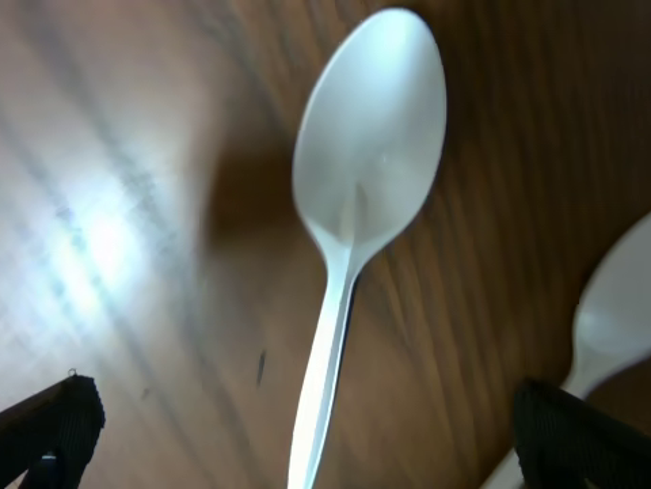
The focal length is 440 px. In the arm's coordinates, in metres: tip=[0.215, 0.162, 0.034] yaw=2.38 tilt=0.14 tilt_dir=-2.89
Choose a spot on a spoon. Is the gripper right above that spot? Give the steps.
Spoon: pixel (368, 154)
Spot straight below the gripper: (286, 300)
Offset right in the picture ≈ 0.021 m
Offset up in the picture ≈ 0.048 m
Picture right, in the arm's axes = (cos(yaw), sin(yaw)) = (cos(2.38), sin(2.38)) = (-0.724, 0.690)
Picture up, in the arm's axes = (-sin(yaw), cos(yaw)) = (-0.690, -0.724)
Move = offset right × picture right + offset up × picture up = 0.021 × (-0.724, 0.690) + 0.048 × (-0.690, -0.724) = (-0.048, -0.020) m
Goal = tip + move = (0.215, 0.162) + (-0.048, -0.020) = (0.167, 0.142) m
Distance to move = √((-0.048)² + (-0.020)²) = 0.052 m
Lined up (within 0.02 m)? 0.052 ≥ 0.02, so no
